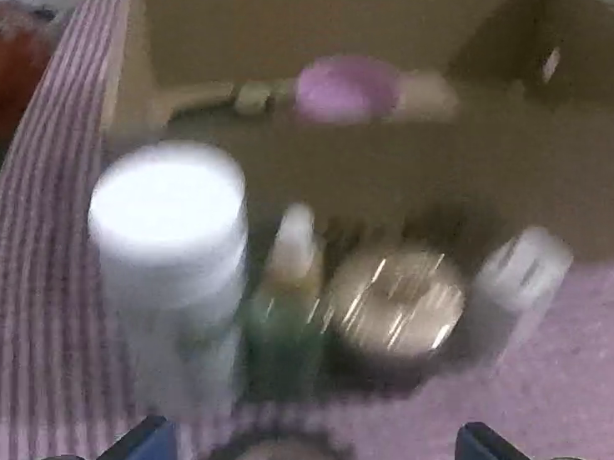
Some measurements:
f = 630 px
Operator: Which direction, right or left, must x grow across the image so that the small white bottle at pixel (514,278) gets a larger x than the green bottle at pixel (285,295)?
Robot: right
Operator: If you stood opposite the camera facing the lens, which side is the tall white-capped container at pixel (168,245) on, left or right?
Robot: right
